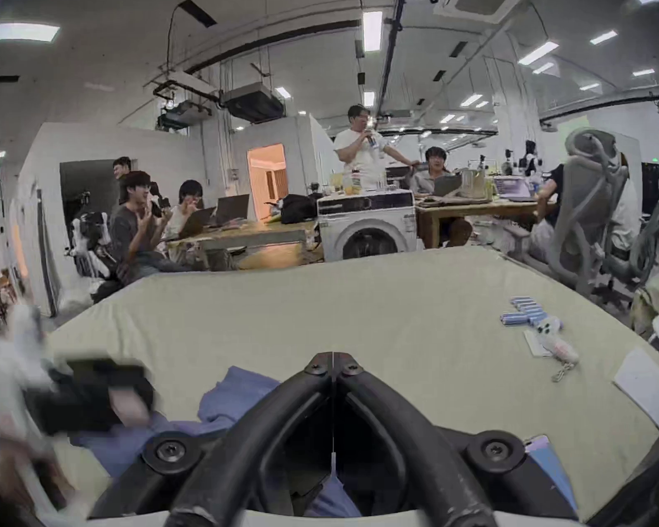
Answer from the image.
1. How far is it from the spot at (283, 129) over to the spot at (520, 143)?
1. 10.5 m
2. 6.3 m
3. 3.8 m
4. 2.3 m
2. 6.3 m
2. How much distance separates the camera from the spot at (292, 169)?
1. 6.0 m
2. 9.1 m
1. 6.0 m
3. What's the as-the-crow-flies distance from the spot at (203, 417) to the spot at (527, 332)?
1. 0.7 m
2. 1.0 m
1. 0.7 m
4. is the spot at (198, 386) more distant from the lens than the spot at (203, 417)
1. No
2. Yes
2. Yes
